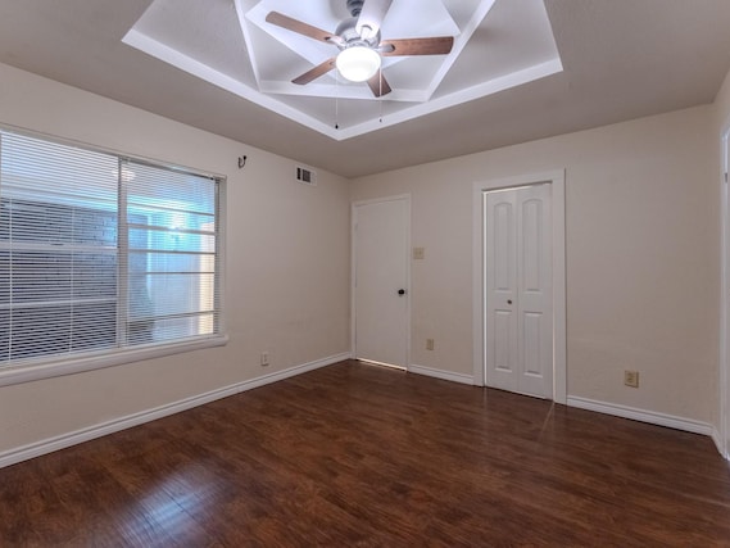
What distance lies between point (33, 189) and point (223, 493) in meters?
2.27

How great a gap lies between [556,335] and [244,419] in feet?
9.31

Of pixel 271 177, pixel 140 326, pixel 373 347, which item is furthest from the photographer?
pixel 373 347

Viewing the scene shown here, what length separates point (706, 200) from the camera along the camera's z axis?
2769mm

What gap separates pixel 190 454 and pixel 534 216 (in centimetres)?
351

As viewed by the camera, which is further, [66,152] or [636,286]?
[636,286]

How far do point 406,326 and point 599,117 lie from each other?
2734 millimetres

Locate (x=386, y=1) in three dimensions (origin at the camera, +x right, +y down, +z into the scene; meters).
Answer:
(0.10, -1.31, 1.72)

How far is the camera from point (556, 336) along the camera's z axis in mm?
3348

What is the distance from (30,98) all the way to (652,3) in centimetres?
352

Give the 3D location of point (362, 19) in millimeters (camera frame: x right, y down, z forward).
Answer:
(-19, -1285, 1799)

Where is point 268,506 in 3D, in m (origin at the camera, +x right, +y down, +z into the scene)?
(-0.50, 1.19, 1.81)

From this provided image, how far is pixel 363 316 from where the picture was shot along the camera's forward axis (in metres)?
4.73

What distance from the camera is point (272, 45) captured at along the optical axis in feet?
7.54

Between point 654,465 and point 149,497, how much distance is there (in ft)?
9.76

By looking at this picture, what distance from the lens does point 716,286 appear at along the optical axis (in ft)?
8.59

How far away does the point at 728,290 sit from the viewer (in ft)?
7.77

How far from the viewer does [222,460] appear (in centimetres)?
223

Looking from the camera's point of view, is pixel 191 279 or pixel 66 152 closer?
pixel 66 152

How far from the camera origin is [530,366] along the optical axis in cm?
353

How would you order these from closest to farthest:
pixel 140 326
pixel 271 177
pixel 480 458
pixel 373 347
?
pixel 480 458 < pixel 140 326 < pixel 271 177 < pixel 373 347

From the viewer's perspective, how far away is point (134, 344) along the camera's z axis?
9.04 ft

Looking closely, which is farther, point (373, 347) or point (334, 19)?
point (373, 347)
